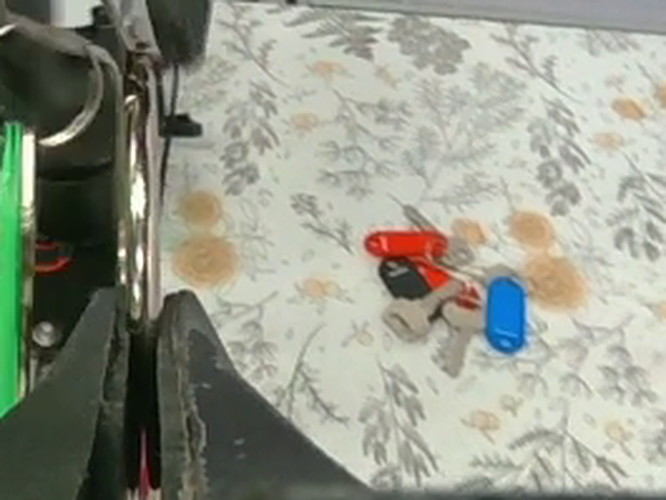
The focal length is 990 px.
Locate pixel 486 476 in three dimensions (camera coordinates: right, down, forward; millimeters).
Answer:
(74, 112, 520)

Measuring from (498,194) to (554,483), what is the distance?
0.193m

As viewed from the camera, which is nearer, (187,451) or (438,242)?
(187,451)

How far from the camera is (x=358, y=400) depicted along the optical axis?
1.755 feet

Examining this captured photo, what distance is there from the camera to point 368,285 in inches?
22.97

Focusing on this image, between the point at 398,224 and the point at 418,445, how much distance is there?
0.148 metres

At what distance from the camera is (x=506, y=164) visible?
0.661m

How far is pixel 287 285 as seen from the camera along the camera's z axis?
0.575 meters

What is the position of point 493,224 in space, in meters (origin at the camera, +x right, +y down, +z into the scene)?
(0.096, -0.016, 0.627)

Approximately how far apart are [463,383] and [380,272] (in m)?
0.080

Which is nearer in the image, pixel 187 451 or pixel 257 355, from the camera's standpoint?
pixel 187 451

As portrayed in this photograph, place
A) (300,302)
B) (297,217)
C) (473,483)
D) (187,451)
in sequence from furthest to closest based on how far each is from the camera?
1. (297,217)
2. (300,302)
3. (473,483)
4. (187,451)

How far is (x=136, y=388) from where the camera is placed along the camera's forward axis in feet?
0.352

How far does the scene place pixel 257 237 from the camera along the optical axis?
0.593 m

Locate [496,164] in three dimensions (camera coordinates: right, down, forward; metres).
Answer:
(0.103, -0.056, 0.660)

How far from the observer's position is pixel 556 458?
20.97 inches

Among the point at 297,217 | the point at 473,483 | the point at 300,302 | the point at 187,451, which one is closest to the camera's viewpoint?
the point at 187,451

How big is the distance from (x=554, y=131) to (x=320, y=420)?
279 mm

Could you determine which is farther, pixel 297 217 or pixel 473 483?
pixel 297 217

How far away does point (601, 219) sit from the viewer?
641 millimetres

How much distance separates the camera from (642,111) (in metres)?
0.711

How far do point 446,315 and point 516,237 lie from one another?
81 mm

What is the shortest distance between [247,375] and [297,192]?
0.138m
